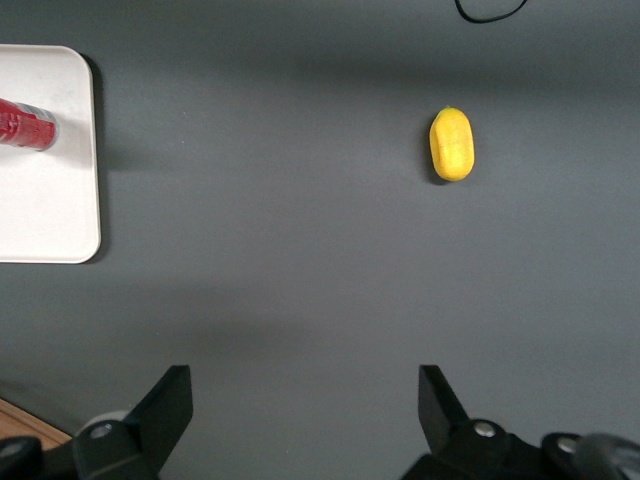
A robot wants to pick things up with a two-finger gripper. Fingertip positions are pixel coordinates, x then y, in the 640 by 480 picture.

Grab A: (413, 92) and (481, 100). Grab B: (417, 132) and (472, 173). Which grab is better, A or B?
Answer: B

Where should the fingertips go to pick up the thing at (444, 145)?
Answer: [[418, 148], [474, 144]]

